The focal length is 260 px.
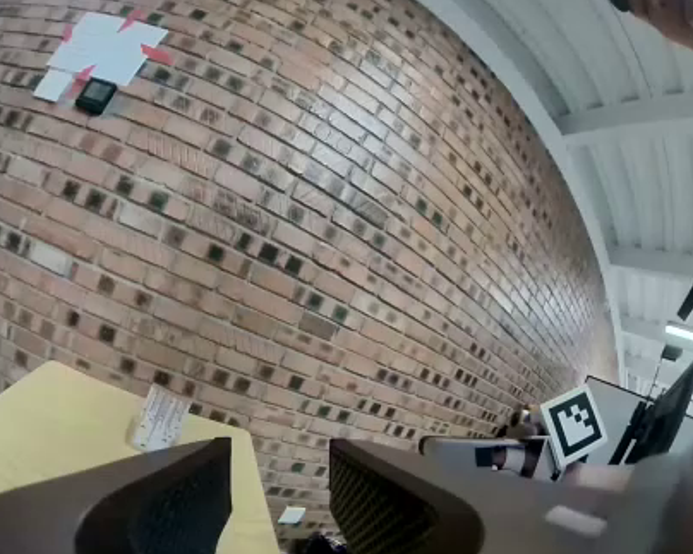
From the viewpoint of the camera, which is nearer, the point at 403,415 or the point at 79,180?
the point at 79,180

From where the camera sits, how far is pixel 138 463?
4.4cm

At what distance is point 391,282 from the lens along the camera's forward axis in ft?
2.745

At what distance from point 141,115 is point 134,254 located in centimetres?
35.8

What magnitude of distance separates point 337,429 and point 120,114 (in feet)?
3.740

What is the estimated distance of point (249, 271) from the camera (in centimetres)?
63.0

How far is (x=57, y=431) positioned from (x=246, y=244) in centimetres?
60.4

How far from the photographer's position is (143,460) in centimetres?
4.7

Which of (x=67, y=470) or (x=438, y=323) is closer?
(x=67, y=470)

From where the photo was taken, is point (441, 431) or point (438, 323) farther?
point (441, 431)

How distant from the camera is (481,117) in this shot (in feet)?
3.294

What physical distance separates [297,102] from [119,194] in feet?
1.715

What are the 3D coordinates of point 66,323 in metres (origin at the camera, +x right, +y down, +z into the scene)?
(-0.690, 0.088, 0.402)

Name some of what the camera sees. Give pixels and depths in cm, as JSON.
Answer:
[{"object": "holder", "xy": [156, 419], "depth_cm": 37.6}]

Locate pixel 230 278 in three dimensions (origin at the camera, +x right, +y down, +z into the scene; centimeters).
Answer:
(-28.8, -0.2, 60.8)

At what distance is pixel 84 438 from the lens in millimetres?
275

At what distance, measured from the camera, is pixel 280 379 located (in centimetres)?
68.9

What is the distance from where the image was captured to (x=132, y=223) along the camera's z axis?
48.6 centimetres
